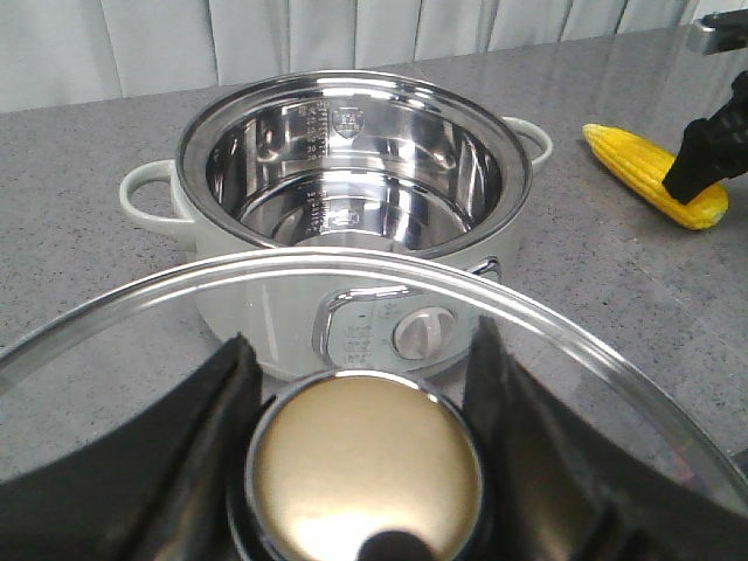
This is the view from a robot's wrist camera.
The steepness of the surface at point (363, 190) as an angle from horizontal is 56 deg.
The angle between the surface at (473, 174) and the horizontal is 81 deg.
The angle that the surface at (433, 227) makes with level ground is 53 deg.
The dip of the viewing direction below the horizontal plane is 44 deg.
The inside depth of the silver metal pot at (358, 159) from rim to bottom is 12 cm.
